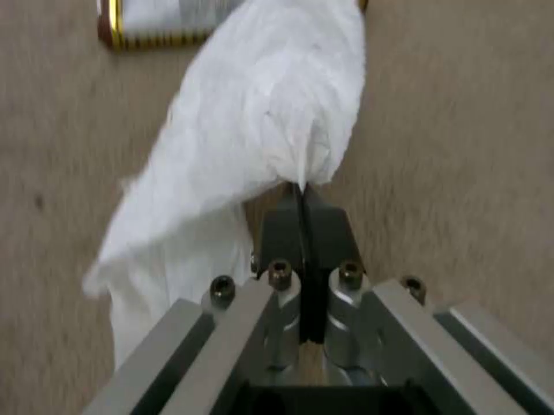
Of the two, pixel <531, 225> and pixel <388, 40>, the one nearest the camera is pixel <531, 225>.
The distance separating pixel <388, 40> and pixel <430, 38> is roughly 0.037m.
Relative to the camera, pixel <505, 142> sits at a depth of 0.195m.
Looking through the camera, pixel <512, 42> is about 0.233m away.
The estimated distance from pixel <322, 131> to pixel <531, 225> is 0.151m.
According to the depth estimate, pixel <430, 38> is 0.218m from the camera.
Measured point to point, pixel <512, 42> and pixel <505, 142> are 0.086m apart.
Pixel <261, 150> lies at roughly 0.132m from the camera.
